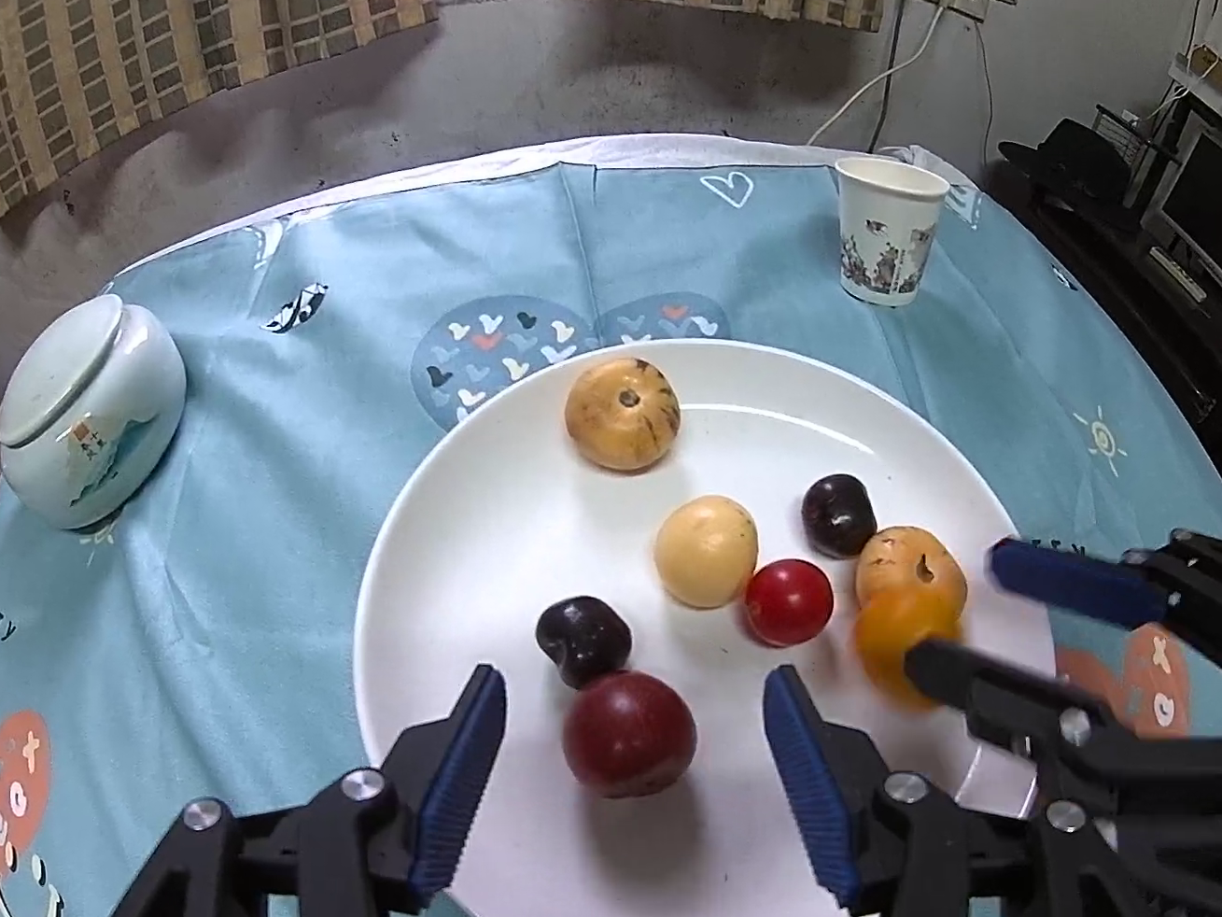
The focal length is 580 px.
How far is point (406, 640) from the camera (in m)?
0.181
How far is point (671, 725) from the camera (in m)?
0.154
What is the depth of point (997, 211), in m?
0.396
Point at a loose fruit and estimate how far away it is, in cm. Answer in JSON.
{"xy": [630, 744], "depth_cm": 14.9}
